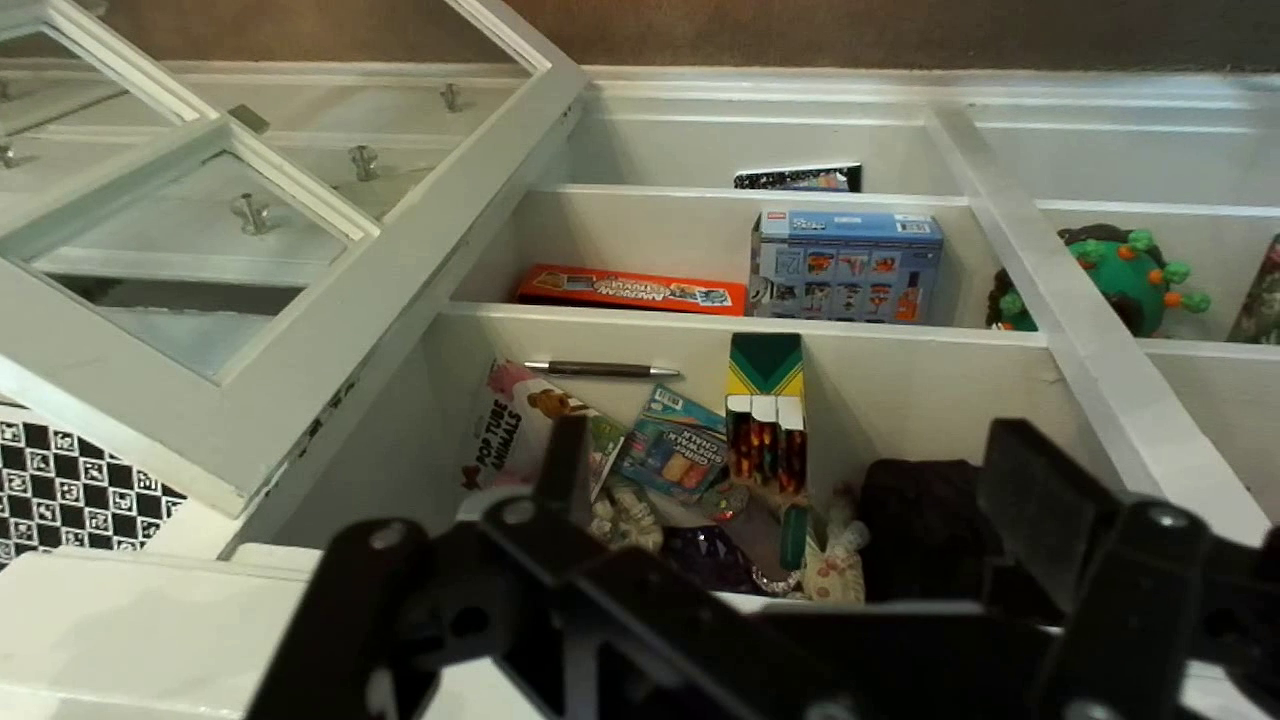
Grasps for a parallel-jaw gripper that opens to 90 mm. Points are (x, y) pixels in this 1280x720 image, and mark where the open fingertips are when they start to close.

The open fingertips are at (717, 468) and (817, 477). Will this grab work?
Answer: Yes

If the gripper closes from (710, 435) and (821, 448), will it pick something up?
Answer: Yes

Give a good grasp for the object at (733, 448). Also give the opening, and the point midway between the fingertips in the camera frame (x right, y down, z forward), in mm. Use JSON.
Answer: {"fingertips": [[716, 431], [817, 436]], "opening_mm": 74, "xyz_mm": [90, 53, 548]}

